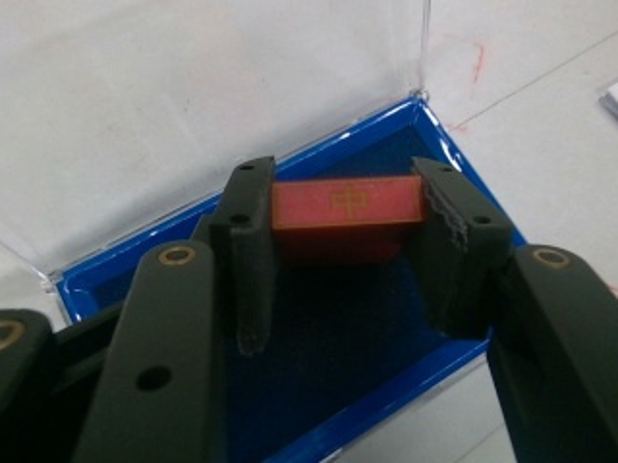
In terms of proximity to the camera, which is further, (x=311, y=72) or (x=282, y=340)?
(x=311, y=72)

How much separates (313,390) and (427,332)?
0.124 ft

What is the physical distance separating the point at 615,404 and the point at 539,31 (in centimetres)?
17.7

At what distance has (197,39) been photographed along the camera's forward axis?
6.63 inches

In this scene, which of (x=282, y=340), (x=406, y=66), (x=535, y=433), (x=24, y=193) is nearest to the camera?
(x=535, y=433)

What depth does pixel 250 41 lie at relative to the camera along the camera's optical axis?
0.556ft

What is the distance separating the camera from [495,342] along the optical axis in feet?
0.265

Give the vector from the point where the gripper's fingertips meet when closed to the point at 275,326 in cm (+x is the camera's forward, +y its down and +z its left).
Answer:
(1.7, 3.3, 1.6)

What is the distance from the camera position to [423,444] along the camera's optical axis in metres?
0.129

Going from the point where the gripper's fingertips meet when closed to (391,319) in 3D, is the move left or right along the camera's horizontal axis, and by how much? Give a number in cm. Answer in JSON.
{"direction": "right", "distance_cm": 1.9}

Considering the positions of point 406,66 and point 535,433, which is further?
point 406,66

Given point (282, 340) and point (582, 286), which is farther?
point (282, 340)

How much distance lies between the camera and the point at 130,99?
0.160 m

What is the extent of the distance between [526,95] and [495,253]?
0.119 meters

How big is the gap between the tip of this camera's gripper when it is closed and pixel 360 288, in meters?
0.032

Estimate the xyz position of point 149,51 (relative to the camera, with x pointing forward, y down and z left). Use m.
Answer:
(0.166, -0.072, 0.063)

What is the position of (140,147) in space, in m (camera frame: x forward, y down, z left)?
(0.154, -0.031, 0.062)

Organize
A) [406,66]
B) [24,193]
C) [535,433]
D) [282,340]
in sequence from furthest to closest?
[406,66] → [24,193] → [282,340] → [535,433]

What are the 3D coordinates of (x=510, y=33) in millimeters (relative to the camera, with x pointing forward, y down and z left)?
(176, -84, -86)

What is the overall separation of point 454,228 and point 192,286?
50 mm

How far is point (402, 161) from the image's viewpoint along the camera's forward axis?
0.141 metres

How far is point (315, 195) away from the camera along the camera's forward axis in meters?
0.098

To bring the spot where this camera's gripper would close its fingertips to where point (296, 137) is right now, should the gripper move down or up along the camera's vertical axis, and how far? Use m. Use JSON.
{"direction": "up", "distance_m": 0.031}

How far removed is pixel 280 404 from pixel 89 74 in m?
0.141

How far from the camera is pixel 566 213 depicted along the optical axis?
0.501 ft

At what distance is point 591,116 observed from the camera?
0.542 ft

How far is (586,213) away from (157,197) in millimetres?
156
